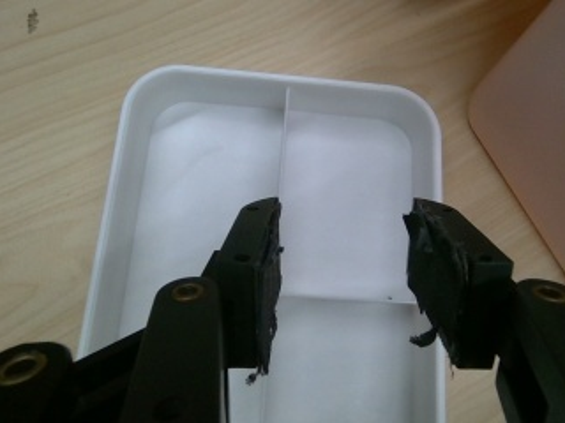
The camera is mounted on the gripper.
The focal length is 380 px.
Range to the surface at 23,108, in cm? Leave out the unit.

22.2

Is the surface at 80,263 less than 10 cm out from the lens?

No

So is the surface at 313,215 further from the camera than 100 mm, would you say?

Yes

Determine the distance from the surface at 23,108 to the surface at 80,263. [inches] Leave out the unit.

3.7

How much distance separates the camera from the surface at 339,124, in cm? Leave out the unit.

21.9

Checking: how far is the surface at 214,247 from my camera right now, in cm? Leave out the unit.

20.4

